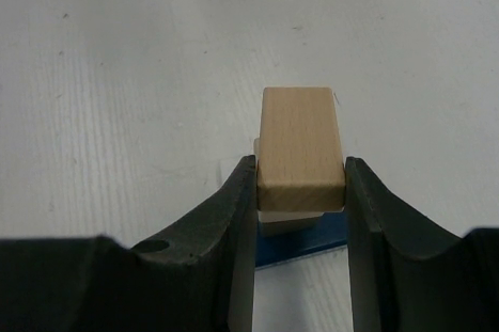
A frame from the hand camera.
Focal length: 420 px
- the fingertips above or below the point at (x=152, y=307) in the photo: Above.
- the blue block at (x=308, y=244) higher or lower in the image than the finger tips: Lower.
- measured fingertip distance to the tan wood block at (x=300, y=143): 0.6 cm.
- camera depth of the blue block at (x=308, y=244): 21.6 cm.
